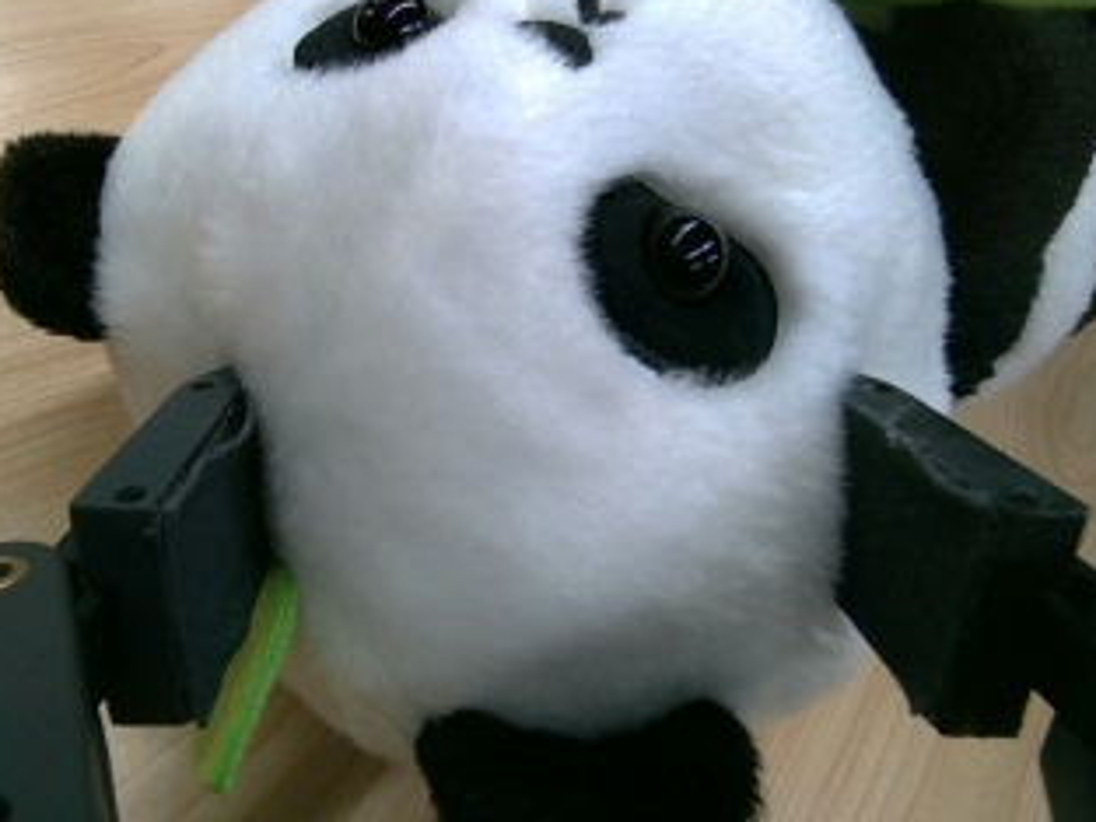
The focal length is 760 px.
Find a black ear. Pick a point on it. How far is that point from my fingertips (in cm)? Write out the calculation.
Where the fingertips would meet: at (520, 445), depth ≈ 11.2 cm
Black ear: at (40, 215), depth ≈ 10.9 cm
Forward = object depth - fingertip depth = 10.9 - 11.2 = -0.3 cm
Right of the fingertips ≈ -7.0 cm
Down from the fingertips ≈ -3.4 cm
Distance = √(forward² + right² + down²) = √((-0.3)² + (-7.0)² + (-3.4)²) = 7.8 cm
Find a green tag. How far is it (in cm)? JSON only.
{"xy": [222, 743], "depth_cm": 9.0}
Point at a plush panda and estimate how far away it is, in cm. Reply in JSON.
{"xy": [548, 222], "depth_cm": 7.7}
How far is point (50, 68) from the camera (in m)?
0.21
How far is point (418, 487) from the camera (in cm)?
8.0
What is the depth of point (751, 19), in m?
0.08
